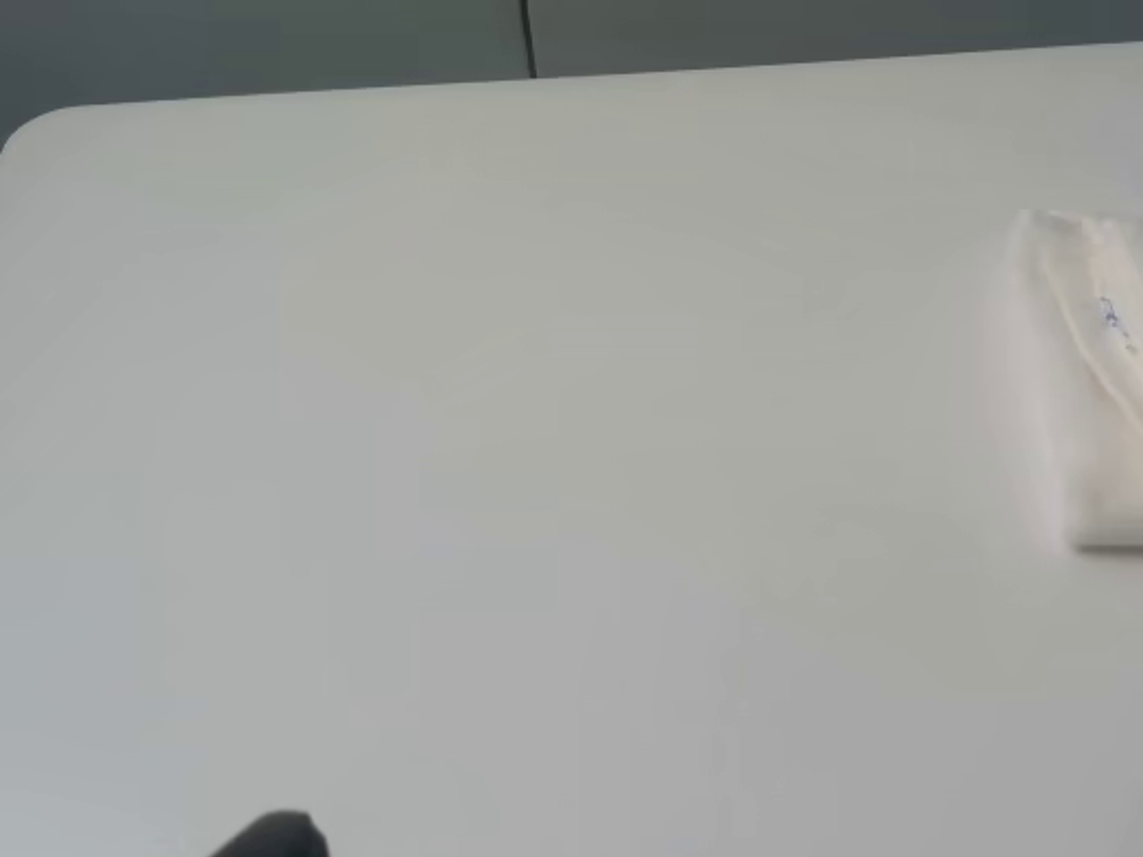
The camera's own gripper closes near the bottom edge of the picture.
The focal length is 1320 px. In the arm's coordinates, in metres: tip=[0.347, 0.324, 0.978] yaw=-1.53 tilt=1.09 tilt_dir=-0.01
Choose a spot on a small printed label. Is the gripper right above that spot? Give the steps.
Small printed label: at (1115, 323)
Going straight down, the gripper lands: below the image
Gap right in the image ≈ 0.176 m
Gap up in the image ≈ 0.327 m
Image right, in the arm's axes = (cos(yaw), sin(yaw)) = (cos(-1.53), sin(-1.53)) = (0.041, -0.999)
Image up, in the arm's axes = (-sin(yaw), cos(yaw)) = (0.999, 0.041)
Move = gap right × image right + gap up × image up = 0.176 × (0.041, -0.999) + 0.327 × (0.999, 0.041) = (0.334, -0.162) m
New position = tip + move = (0.347, 0.324) + (0.334, -0.162) = (0.681, 0.162) m
Distance to move = √(0.334² + (-0.162)²) = 0.371 m
Lined up (within 0.02 m)? 0.371 ≥ 0.02, so no
